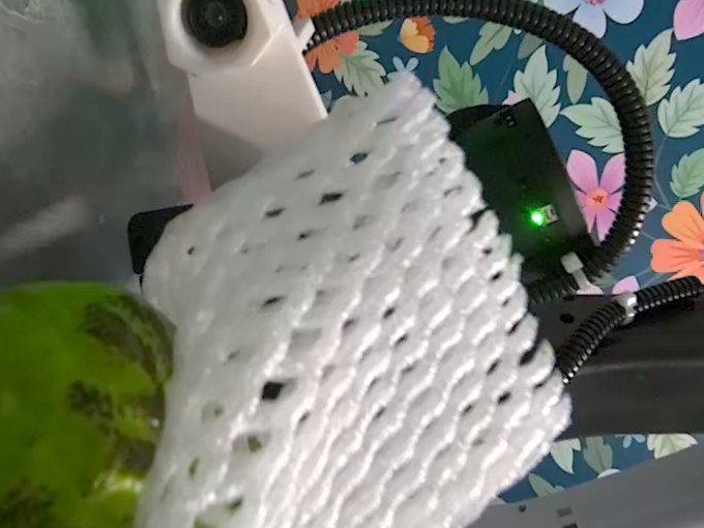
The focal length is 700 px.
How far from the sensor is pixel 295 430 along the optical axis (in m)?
0.103

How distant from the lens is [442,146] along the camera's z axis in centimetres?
12.7

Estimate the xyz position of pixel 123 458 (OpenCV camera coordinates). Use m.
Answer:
(-0.032, 0.025, 0.093)

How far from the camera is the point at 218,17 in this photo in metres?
0.197

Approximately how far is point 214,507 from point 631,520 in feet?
1.263

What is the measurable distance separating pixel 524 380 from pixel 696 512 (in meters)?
0.326

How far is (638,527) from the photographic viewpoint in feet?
1.372

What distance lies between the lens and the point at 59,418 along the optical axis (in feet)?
0.298

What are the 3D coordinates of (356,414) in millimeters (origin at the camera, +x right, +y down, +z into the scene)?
(-1, 23, 116)

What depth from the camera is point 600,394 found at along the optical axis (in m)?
0.337

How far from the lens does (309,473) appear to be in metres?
0.106

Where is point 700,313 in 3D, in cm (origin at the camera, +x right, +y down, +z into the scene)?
(14.8, 1.9, 33.8)

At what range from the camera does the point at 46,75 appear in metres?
0.200

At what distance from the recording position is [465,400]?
5.05 inches
